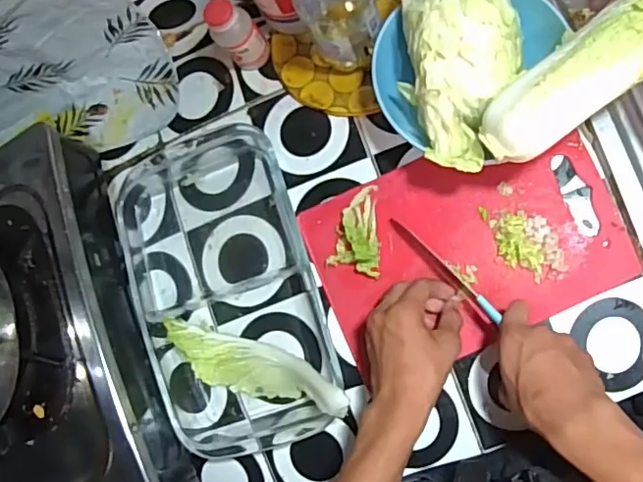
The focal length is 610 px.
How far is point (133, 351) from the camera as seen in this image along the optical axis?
1.791 feet

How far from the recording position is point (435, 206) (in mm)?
542

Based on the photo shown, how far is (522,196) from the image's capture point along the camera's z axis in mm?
519

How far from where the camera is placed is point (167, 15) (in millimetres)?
585

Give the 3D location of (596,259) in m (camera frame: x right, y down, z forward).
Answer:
(0.246, 0.015, 0.505)

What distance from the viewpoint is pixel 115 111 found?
0.632 m

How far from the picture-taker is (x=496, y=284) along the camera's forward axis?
523 mm

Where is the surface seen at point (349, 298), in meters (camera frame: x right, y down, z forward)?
(0.026, 0.052, 0.550)

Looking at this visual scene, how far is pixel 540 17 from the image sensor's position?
502mm

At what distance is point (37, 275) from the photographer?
1.633 ft

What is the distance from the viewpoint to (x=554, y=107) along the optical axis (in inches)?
16.18

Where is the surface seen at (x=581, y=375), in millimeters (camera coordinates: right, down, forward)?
(187, 98, 400)

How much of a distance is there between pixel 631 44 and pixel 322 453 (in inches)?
17.48

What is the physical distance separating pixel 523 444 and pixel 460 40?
1.123 ft
